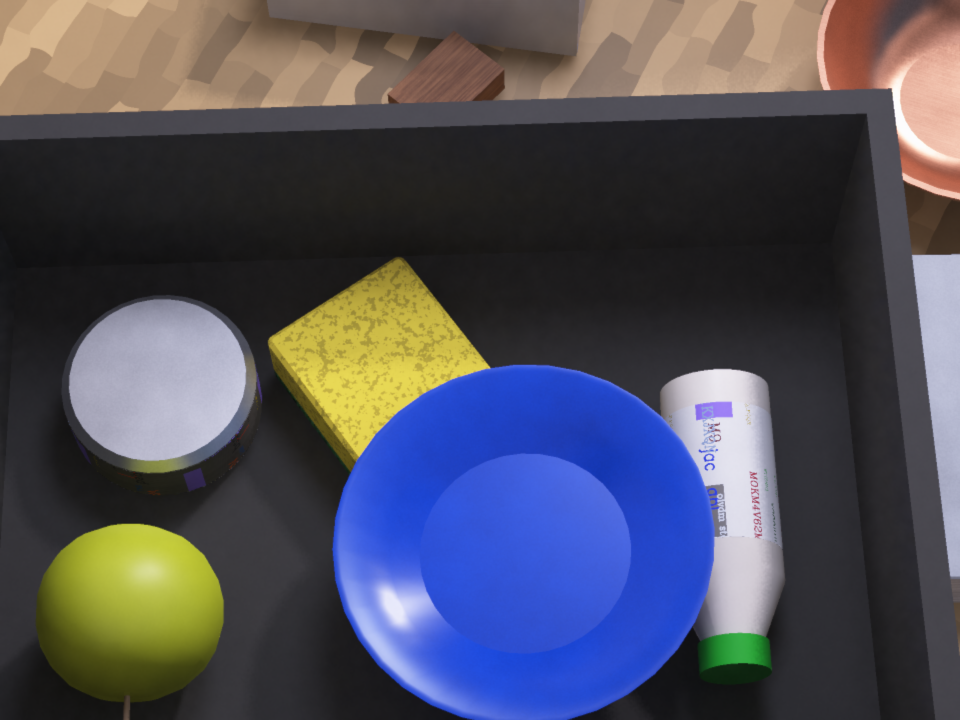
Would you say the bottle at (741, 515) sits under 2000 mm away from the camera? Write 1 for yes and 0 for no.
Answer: 1
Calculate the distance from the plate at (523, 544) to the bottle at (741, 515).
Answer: 92 mm
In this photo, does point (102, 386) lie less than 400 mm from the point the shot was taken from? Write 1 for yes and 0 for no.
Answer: 0
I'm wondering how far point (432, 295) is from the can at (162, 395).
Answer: 126 mm
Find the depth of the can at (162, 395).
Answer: 1014 mm
